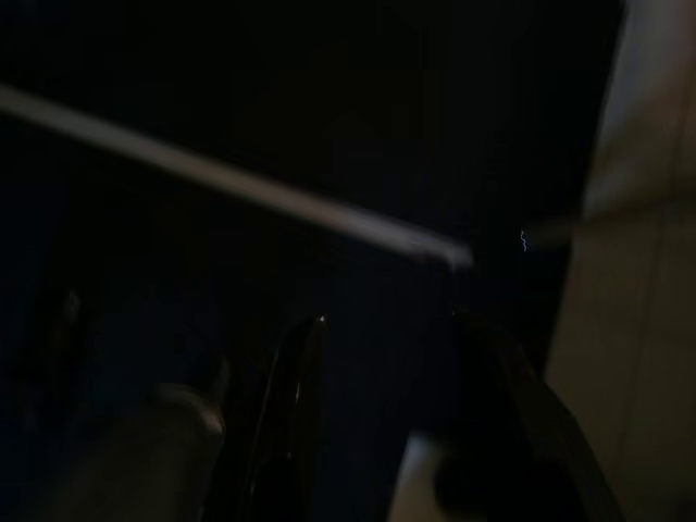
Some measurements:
Query: depth from camera for the point at <252, 448>
I need it in mm.
Result: around 70mm
Query: Say the depth of the point at <411, 286>. I need it in mm.
Result: around 683mm
Query: What distance is the point at <504, 361> from the camera at, in mm?
Result: around 83mm
Query: What's the distance from my viewpoint to the point at <309, 326>, in mm?
Result: around 98mm
Query: how far is the point at <309, 326> from the point at <411, 286> in real life
I need it in mm.
Result: around 595mm
